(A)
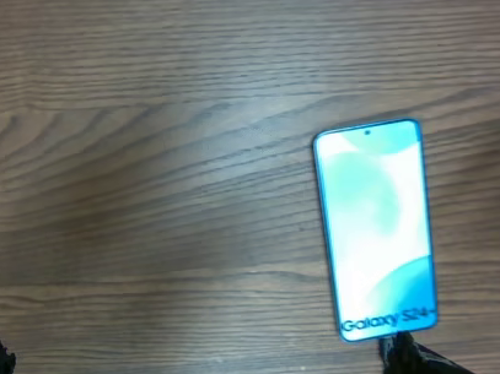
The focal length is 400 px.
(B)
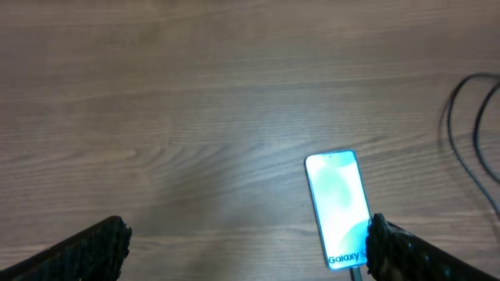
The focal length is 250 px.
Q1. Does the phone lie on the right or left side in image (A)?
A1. Right.

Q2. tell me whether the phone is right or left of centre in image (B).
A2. Right.

